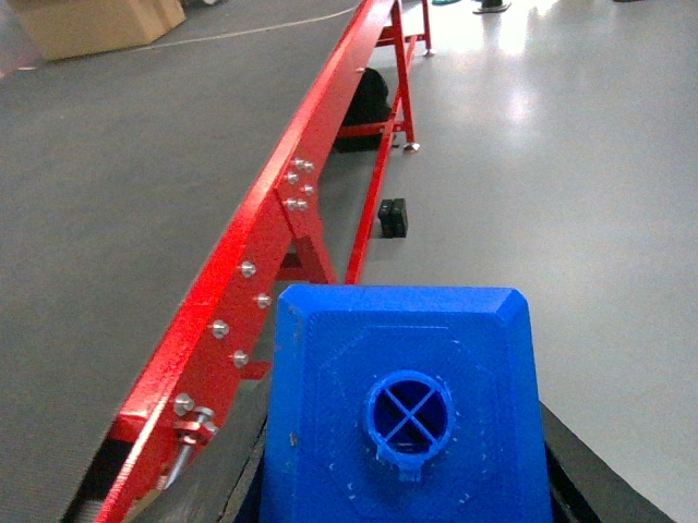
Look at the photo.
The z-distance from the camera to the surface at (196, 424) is 0.386 m.
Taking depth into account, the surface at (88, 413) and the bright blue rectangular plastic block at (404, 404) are 0.420 m apart.
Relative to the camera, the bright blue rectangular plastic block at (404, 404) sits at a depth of 0.068 m.
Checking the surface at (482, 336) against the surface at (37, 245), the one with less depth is the surface at (482, 336).
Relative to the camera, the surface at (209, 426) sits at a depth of 0.406 m.
